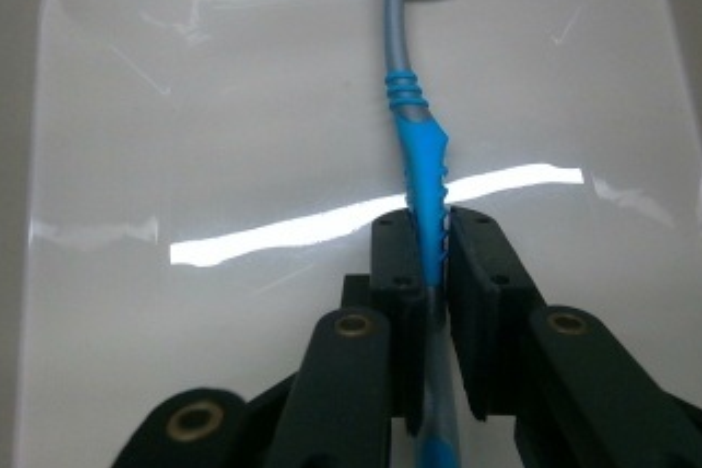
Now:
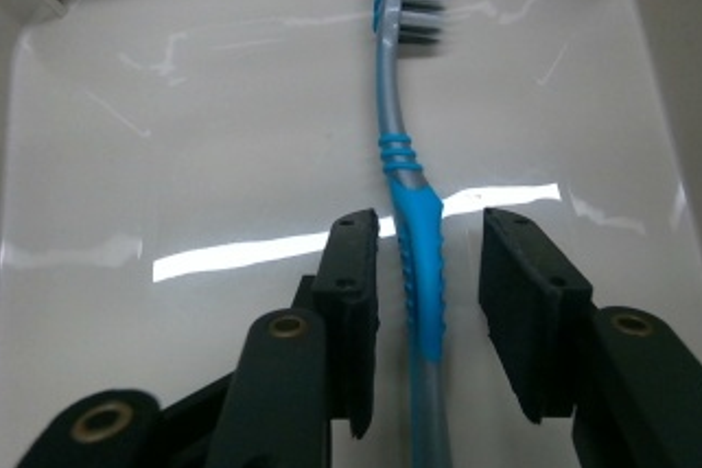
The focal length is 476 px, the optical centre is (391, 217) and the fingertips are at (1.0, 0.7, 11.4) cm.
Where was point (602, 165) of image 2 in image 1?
[623, 146]
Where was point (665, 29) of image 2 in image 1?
out of view
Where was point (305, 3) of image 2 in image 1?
out of view
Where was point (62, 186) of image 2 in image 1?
[86, 156]
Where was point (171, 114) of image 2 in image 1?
[192, 74]
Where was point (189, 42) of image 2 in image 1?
[211, 1]
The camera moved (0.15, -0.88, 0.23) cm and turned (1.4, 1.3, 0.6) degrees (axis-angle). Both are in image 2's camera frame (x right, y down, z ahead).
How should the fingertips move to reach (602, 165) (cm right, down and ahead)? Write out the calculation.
In image 1: (623, 146)
Lens distortion: small
Without the rotation = (623, 146) rotated by (-1.4, -1.3, -0.6) degrees = (608, 156)
Disparity in y = 156 − 165 = -9 px, too small to triangulate
Depth by eye ≈ 11.9 cm
Right of the camera = (x − centre x) × depth ÷ focal length = (602 − 391) × 11.9 ÷ 476 = 5.3 cm
Down from the camera = (y − centre y) × depth ÷ focal length = (165 − 217) × 11.9 ÷ 476 = -1.3 cm
Offset = (right, down, depth) − fingertips = (5.3, -1.3, 11.9) − (1.0, 0.7, 11.4) = (4.3, -2.0, 0.5) cm
Would the fingertips close on that exact spot? maybe
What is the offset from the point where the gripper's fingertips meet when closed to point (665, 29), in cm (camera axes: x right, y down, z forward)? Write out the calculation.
In image 1: out of view, so can't triangulate
Depth by eye ≈ 11.9 cm
Right of the camera = (x − centre x) × depth ÷ focal length = (665 − 391) × 11.9 ÷ 476 = 6.8 cm
Down from the camera = (y − centre y) × depth ÷ focal length = (29 − 217) × 11.9 ÷ 476 = -4.7 cm
Offset = (right, down, depth) − fingertips = (6.8, -4.7, 11.9) − (1.0, 0.7, 11.4) = (5.8, -5.4, 0.5) cm
Would the fingertips close on that exact spot? no
